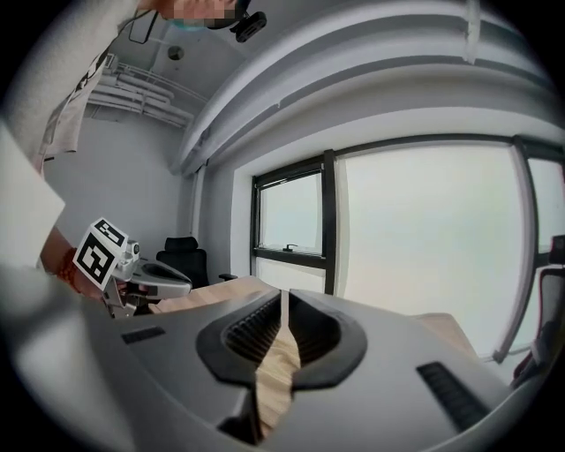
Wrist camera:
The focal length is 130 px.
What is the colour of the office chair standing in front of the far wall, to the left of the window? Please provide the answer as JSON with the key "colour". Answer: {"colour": "black"}
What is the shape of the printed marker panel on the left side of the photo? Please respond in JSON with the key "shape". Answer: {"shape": "square"}
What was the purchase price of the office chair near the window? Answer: Cannot be determined from the photo.
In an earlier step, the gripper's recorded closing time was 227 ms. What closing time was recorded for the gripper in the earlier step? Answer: 227 ms
From the camera's viewpoint, is the office chair at pixel (182,258) closer in than pixel (283,146)? Write 1 for yes and 0 for no. Answer: 0
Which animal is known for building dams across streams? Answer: The beaver is known for building dams across streams.
